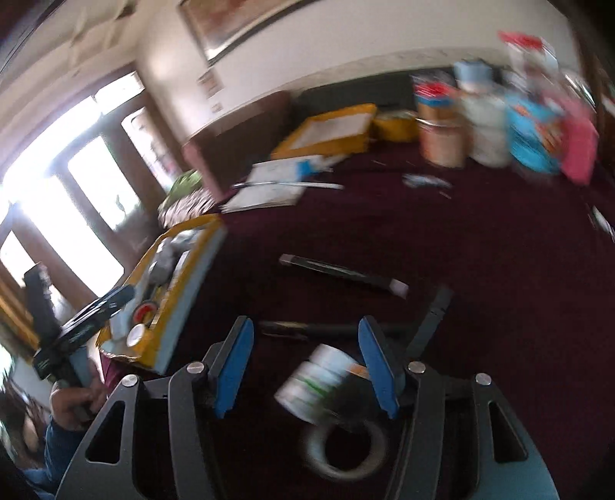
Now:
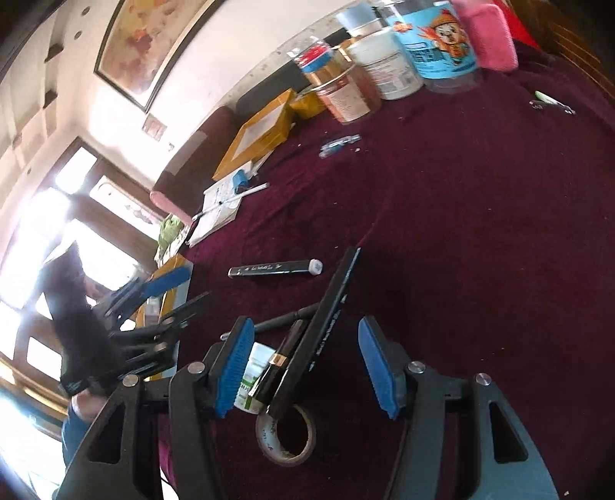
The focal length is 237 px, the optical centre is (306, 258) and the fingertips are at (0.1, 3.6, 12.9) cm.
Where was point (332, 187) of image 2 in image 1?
[418, 219]
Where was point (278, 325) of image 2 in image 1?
[349, 333]
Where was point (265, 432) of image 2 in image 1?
[312, 442]
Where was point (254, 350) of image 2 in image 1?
[329, 354]
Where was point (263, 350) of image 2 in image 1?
[338, 356]
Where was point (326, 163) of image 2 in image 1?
[413, 194]
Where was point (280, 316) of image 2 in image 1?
[352, 325]
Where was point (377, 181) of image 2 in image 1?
[465, 233]
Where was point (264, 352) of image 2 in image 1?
[339, 359]
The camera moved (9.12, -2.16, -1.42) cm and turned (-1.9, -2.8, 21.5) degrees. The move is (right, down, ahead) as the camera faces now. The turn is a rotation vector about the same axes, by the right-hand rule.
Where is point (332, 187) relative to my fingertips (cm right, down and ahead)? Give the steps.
In image 1: (418, 219)
Lens distortion: too large to triangulate
Depth by eye ≈ 27.2 cm
Right of the camera ≈ 3.0 cm
Down from the camera ≈ -8.6 cm
Offset = (right, down, depth) - fingertips = (3.0, -8.6, 27.2) - (0.1, 3.6, 12.9) = (2.9, -12.2, 14.3) cm
Between the fingers? no
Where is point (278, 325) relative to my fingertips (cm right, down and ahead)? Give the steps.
In image 1: (349, 333)
Lens distortion: small
Corrected for the turn = (349, 333) rotated by (1.9, 2.8, -21.5) degrees = (384, 302)
Parallax in x = 384 - 278 = 106 px
Pixels from centre = 384 - 306 = 78 px
Depth = (focal length × move right - pixels from centre × move ahead) / parallax = (237 × 9.12 - 78 × (-1.42)) / 106 = (2161.44 - (-110.76)) / 106 = 2272.2 / 106 = 21.4 cm
Right of the camera ≈ -2.7 cm
Down from the camera ≈ 6.2 cm
Offset = (right, down, depth) - fingertips = (-2.7, 6.2, 21.4) - (0.1, 3.6, 12.9) = (-2.8, 2.6, 8.5) cm
Between the fingers? no
